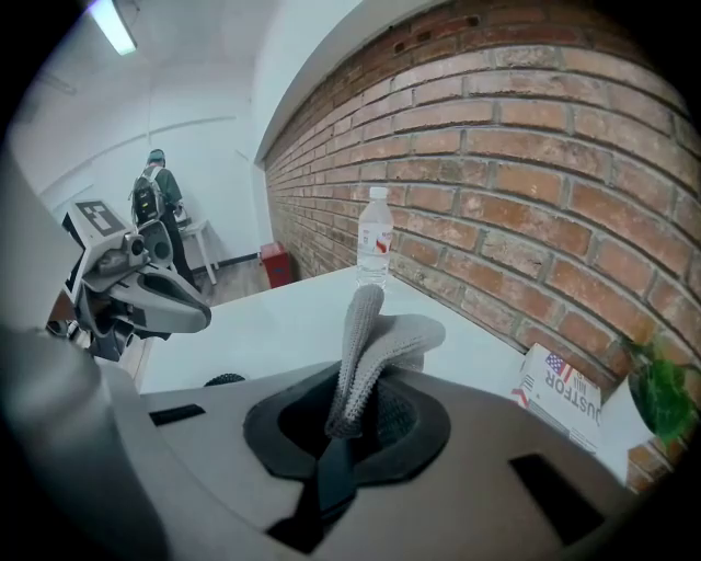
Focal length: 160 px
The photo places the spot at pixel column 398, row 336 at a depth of 4.0 inches.
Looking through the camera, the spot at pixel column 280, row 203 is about 55.5 inches away.
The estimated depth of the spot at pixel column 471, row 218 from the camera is 10.0 inches.
